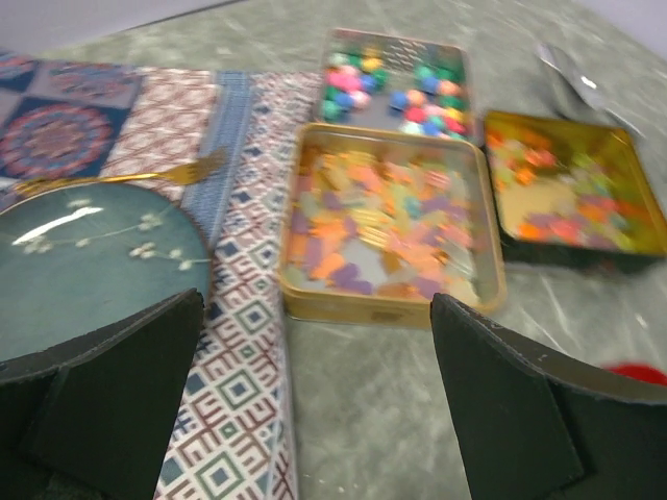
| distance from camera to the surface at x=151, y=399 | 10.9 cm |
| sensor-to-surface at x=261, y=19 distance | 56.6 cm |
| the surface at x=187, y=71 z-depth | 49.0 cm |
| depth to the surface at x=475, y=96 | 53.2 cm |
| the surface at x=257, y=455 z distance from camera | 29.1 cm |
